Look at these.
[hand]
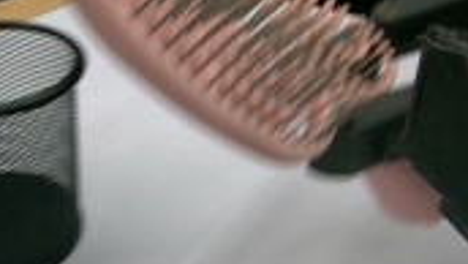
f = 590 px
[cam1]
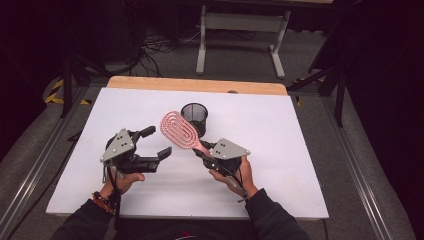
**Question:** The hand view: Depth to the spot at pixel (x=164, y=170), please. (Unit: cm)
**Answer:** About 36.0 cm.

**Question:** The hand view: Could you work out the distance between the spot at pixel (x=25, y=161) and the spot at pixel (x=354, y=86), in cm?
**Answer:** About 14.0 cm.

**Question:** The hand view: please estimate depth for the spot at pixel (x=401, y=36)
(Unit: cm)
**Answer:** About 22.1 cm.

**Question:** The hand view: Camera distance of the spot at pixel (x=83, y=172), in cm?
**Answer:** About 34.7 cm.

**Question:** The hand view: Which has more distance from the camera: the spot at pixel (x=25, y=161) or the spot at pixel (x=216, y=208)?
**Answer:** The spot at pixel (x=216, y=208).

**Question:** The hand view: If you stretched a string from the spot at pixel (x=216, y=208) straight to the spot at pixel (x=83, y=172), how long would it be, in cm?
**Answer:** About 8.2 cm.

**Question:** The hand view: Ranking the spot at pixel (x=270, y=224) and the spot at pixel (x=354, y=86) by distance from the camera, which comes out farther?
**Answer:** The spot at pixel (x=270, y=224).

